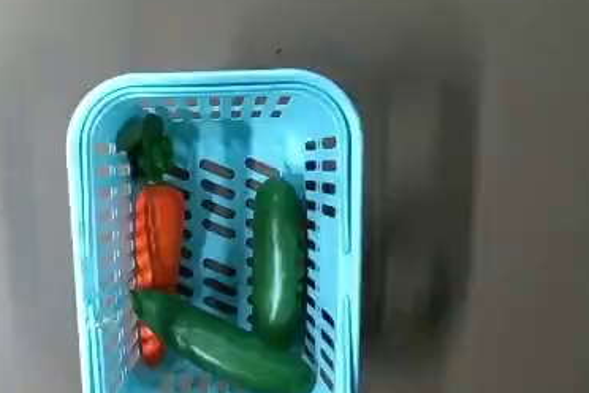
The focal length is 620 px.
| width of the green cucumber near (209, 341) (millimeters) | 44 |
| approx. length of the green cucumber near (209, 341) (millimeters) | 166 |
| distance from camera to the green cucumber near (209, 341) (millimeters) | 510 |
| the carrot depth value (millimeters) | 527 |
